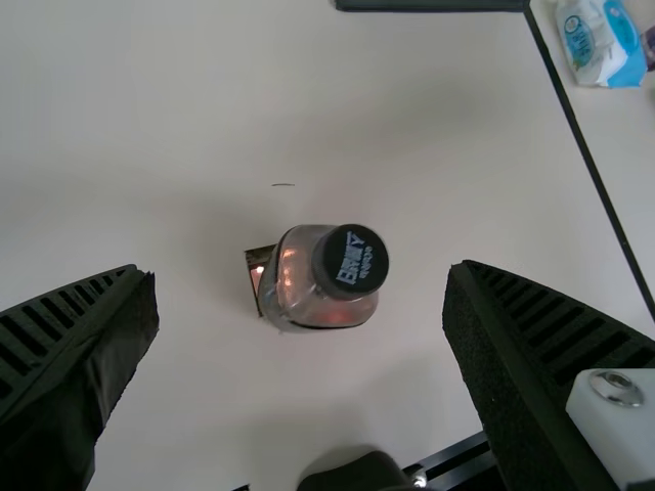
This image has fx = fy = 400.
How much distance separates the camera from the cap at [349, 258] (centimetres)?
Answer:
Depth: 20.7 cm.
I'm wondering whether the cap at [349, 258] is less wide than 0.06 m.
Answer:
Yes
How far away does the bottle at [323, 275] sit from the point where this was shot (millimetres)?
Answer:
Close to 203 mm.
